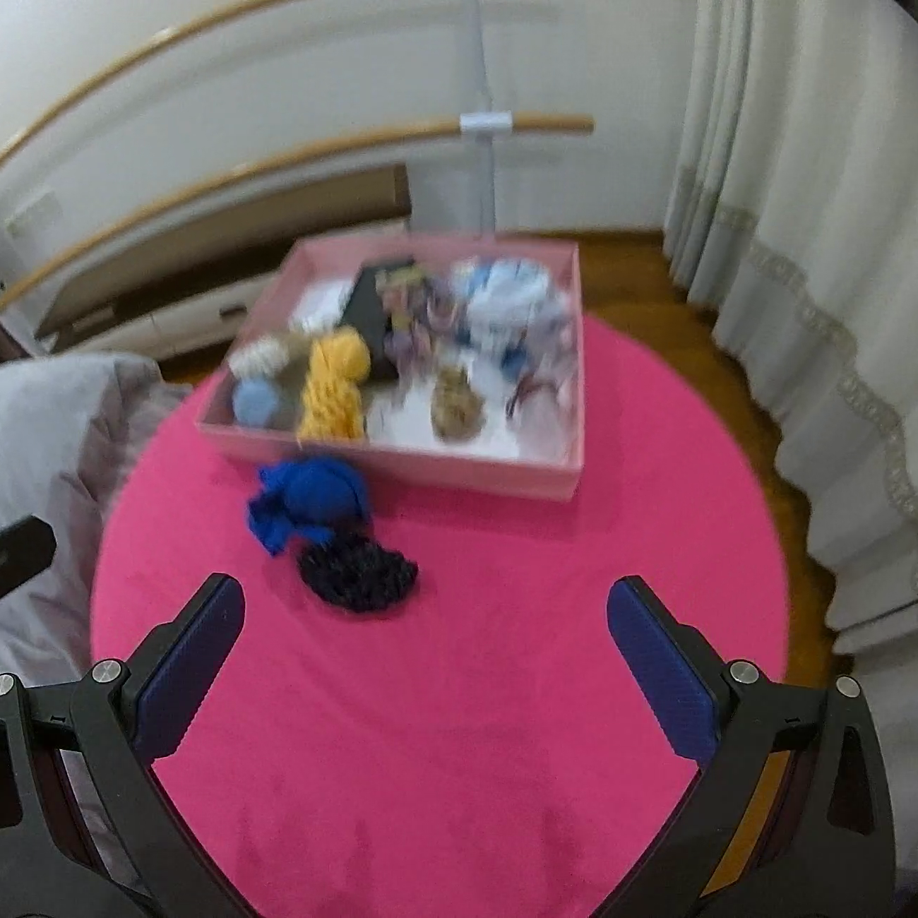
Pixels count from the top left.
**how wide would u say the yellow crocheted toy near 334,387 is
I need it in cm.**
4.1 centimeters

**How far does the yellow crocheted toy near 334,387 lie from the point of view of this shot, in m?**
0.304 meters

